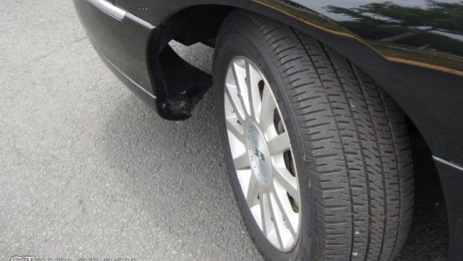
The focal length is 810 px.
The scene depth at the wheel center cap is 1.9 meters.
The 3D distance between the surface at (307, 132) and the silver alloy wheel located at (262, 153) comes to 0.3 meters.
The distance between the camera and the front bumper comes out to 2.1 meters.
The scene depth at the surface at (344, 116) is 1.6 meters.
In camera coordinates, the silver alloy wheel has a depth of 1.9 meters.
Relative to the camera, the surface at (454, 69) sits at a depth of 1.5 meters.
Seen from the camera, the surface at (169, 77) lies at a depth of 2.1 meters.
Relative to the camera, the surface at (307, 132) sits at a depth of 1.6 meters.
